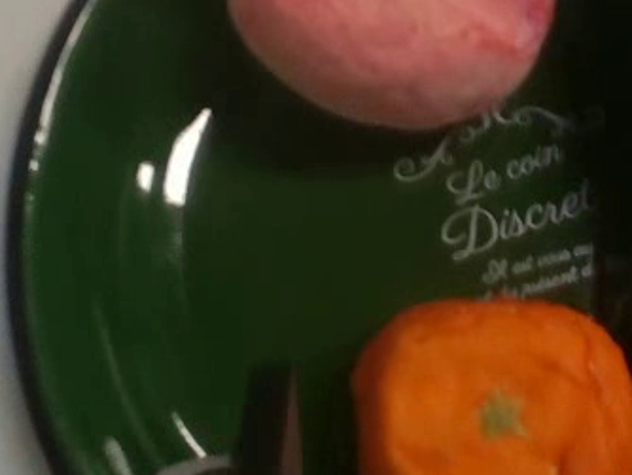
Q: is the green plate at (x=106, y=288) closer than 200 mm to the camera
[A] No
[B] Yes
A: A
Q: What distance separates the spot at (x=337, y=315) from the camera?
[A] 134 mm
[B] 271 mm
A: B
Q: For the log: distance between the spot at (x=279, y=222) and the green plate at (x=106, y=288)?
[A] 322 mm
[B] 43 mm
[C] 85 mm
[D] 165 mm
A: B
